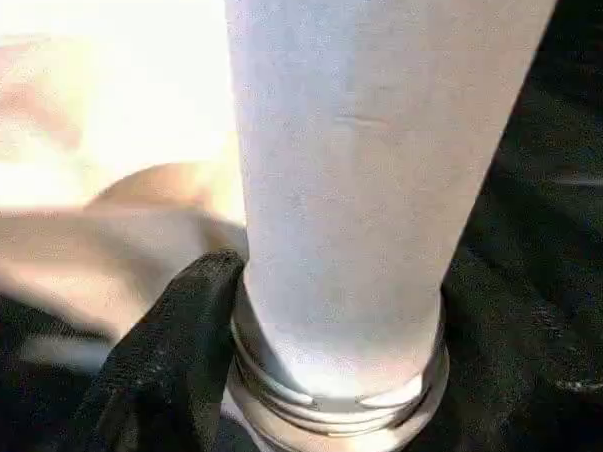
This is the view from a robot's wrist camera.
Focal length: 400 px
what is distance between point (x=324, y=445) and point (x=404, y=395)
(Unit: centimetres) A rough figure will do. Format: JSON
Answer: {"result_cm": 2}
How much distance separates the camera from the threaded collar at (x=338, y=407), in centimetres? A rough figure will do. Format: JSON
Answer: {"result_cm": 8}
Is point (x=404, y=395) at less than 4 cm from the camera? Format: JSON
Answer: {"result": false}
